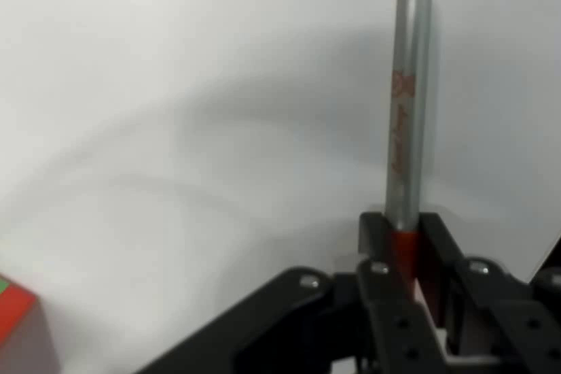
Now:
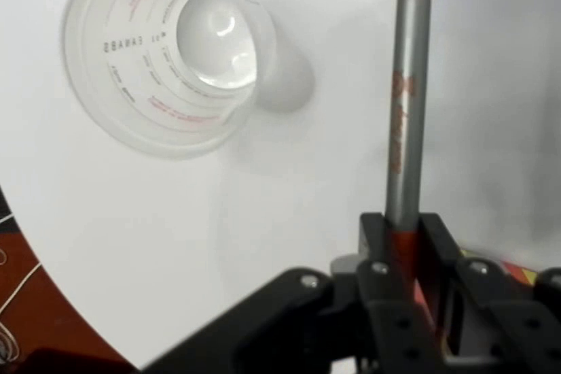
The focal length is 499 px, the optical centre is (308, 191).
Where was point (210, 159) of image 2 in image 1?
out of view
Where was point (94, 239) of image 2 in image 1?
out of view
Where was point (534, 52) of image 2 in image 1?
out of view
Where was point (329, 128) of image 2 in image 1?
out of view
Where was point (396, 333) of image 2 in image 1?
on the gripper
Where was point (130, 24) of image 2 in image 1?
out of view
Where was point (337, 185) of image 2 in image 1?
out of view
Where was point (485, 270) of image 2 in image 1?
on the gripper
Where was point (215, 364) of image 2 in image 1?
on the gripper
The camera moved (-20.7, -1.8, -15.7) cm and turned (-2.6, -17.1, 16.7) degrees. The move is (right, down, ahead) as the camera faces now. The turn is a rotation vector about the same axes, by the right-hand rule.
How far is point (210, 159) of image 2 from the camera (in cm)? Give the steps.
In image 1: out of view, so can't triangulate
Depth by eye: about 35.7 cm
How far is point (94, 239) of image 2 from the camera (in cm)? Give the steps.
In image 1: out of view, so can't triangulate
Depth by eye: about 39.9 cm
